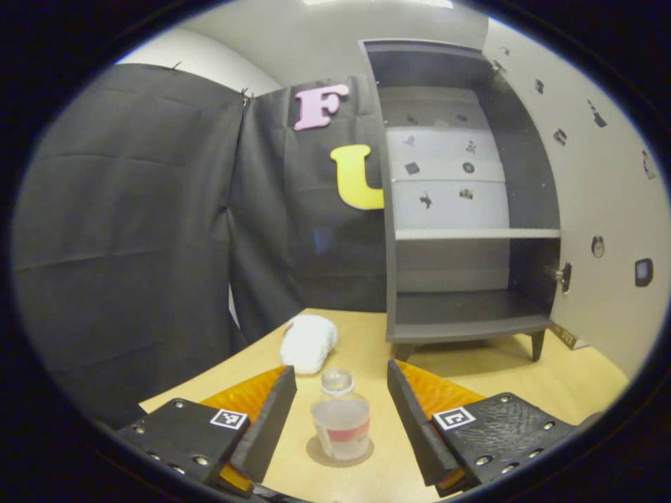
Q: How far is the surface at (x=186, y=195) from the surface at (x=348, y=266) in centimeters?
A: around 78.2 cm
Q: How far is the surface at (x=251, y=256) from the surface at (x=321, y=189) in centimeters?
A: around 46.7 cm
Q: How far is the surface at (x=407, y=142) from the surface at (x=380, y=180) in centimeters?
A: around 22.6 cm
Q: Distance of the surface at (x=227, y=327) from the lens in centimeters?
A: around 90.1 cm
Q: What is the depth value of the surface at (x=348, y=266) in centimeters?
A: around 87.5 cm
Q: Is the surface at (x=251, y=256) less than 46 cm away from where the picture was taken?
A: no
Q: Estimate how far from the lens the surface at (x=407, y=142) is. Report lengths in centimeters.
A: around 63.3 cm
